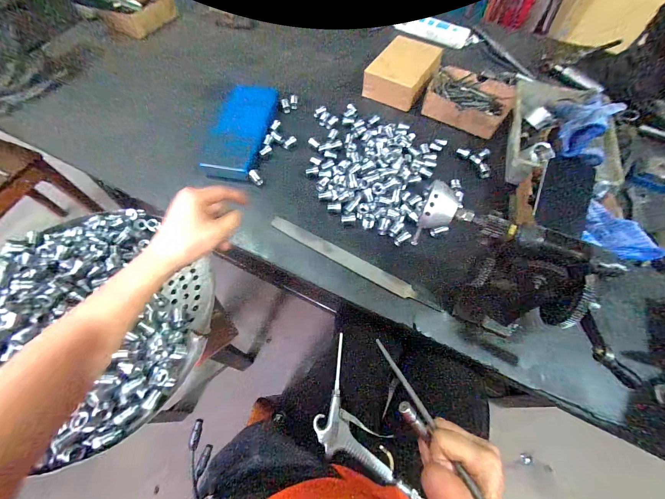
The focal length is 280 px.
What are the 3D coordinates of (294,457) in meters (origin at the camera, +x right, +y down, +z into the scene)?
(-0.052, 0.284, 0.388)

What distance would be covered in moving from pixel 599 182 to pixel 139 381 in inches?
30.24

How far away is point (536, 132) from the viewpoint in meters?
0.560

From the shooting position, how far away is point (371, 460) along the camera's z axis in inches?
15.53

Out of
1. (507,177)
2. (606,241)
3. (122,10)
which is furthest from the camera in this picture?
(122,10)

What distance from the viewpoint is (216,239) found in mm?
331

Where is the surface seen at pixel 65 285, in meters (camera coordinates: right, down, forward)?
(-0.383, 0.051, 0.408)

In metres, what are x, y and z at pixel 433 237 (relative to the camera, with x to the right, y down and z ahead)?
(0.162, -0.020, 0.456)

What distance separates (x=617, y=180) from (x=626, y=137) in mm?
252

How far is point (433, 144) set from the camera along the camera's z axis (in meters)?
0.584

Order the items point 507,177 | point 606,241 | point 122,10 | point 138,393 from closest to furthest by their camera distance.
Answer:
1. point 138,393
2. point 606,241
3. point 507,177
4. point 122,10

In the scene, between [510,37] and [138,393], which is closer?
[138,393]

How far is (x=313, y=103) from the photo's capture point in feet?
2.080

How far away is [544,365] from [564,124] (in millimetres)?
440

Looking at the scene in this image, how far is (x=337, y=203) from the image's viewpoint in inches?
19.16

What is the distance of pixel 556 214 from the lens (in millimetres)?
472

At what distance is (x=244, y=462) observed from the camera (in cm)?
37.6

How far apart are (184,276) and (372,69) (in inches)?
22.77

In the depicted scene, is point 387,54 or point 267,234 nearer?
point 267,234

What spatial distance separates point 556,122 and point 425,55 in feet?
1.016

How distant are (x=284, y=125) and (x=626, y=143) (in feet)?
2.370

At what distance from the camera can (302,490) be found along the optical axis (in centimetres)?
34.1

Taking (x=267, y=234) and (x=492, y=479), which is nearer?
(x=492, y=479)
